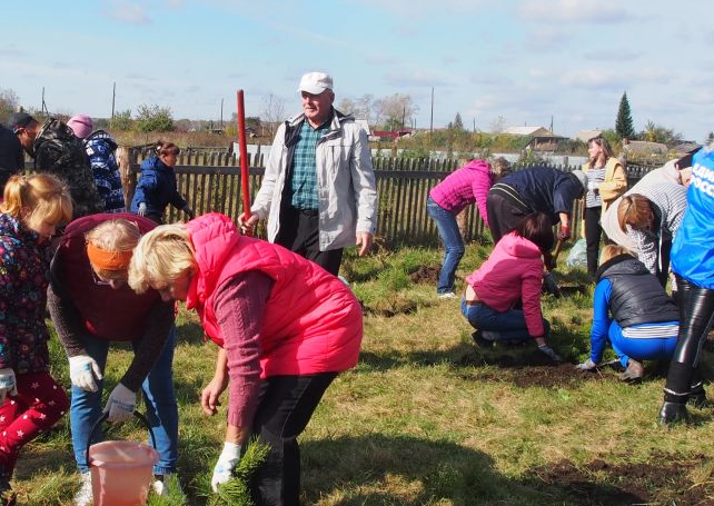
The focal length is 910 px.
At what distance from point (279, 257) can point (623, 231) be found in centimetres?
495

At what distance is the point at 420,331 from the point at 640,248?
1796 millimetres

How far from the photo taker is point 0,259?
3224 millimetres

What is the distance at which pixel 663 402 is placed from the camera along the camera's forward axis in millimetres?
5514

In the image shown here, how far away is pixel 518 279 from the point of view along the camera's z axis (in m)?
6.50

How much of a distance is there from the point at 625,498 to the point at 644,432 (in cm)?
105

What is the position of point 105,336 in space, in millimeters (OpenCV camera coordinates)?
(-965, 320, 3441)

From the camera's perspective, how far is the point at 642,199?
7.05m

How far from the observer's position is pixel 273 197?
18.7 feet

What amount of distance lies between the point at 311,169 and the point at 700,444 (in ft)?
8.56

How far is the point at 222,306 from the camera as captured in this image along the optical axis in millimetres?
2907

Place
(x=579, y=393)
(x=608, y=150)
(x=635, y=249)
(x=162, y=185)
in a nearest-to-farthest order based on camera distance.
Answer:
(x=579, y=393)
(x=635, y=249)
(x=162, y=185)
(x=608, y=150)

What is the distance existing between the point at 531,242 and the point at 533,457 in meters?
2.18

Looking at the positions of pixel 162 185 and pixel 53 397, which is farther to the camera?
pixel 162 185

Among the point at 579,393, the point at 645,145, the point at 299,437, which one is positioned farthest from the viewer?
the point at 645,145

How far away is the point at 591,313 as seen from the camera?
8022 millimetres

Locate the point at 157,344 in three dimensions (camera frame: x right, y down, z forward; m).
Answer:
(-0.75, 0.34, 3.40)

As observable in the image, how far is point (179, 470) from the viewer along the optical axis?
12.9 feet

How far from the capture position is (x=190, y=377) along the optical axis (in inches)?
216

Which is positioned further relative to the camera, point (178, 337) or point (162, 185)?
point (162, 185)

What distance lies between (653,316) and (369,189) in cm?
200

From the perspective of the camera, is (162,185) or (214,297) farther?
(162,185)

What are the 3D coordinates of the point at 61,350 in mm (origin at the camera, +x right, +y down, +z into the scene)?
(-1864, 620, 5652)
